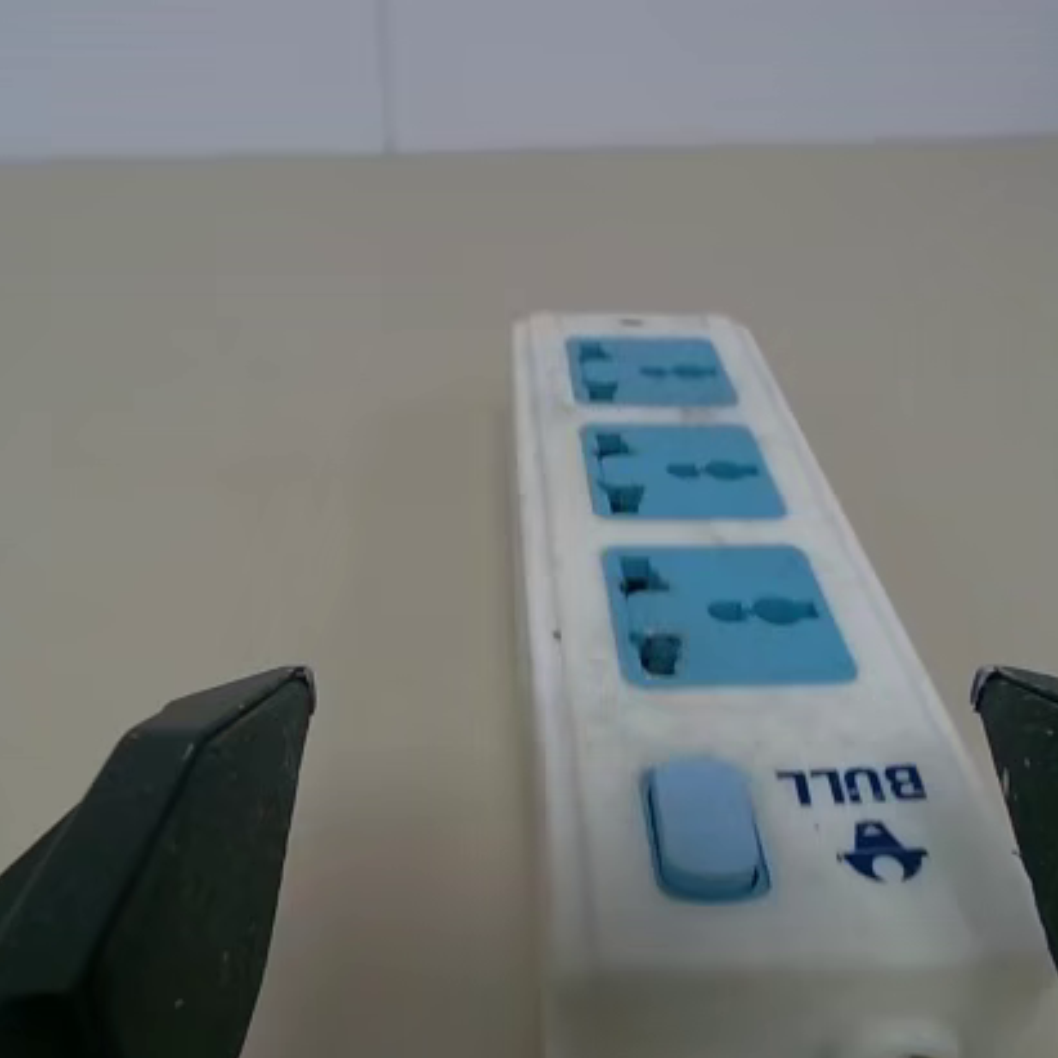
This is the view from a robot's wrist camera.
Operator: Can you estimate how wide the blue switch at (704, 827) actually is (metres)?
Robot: About 0.012 m across.
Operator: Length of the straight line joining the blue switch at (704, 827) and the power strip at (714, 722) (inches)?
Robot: Best guess: 0.8 in.
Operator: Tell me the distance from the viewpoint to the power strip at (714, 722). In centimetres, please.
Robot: Roughly 12.9 cm from the viewpoint.
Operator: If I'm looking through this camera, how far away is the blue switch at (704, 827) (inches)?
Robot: Maybe 4.4 in.
